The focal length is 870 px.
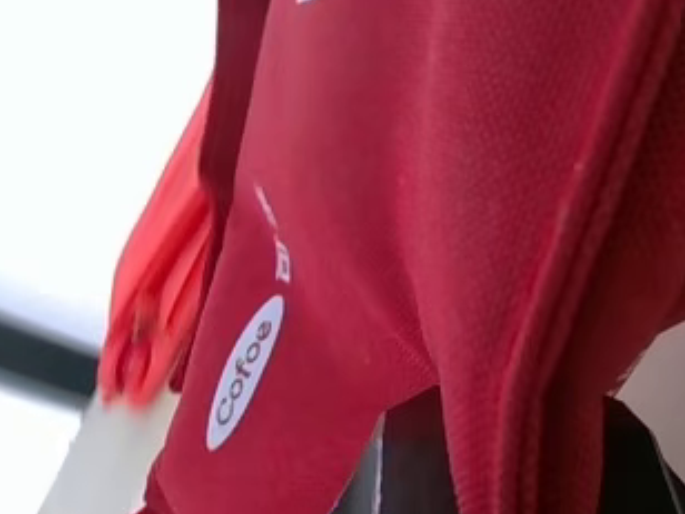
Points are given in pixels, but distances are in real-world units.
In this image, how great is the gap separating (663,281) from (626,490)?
1.7cm

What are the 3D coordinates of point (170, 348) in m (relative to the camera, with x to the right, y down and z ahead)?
(-0.099, 0.052, 0.498)

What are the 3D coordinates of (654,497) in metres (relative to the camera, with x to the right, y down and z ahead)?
(0.024, 0.019, 0.064)

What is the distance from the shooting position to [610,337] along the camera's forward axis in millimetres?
63

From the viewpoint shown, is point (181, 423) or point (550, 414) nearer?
point (550, 414)

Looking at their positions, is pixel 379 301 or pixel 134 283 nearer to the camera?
pixel 379 301

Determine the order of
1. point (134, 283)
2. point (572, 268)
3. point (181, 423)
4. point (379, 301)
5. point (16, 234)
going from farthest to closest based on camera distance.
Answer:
point (16, 234), point (134, 283), point (181, 423), point (379, 301), point (572, 268)

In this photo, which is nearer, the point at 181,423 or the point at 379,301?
the point at 379,301

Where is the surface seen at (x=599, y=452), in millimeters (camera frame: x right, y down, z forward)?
(19, 15, 63)

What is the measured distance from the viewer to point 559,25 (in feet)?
0.218

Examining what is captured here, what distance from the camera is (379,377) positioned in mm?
118

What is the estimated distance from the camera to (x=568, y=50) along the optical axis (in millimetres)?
65

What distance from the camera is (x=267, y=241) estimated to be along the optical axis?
178 mm

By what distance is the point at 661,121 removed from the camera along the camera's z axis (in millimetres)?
63

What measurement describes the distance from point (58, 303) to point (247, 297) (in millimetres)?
700

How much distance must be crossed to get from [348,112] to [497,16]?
0.056m

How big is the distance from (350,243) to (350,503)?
61 mm

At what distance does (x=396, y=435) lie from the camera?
0.073 meters

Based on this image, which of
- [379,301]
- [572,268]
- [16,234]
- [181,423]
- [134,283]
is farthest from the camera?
[16,234]

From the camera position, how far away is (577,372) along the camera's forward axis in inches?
2.45

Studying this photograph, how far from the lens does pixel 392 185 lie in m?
0.112

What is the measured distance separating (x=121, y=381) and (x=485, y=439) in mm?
503

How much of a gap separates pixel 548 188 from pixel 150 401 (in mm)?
473
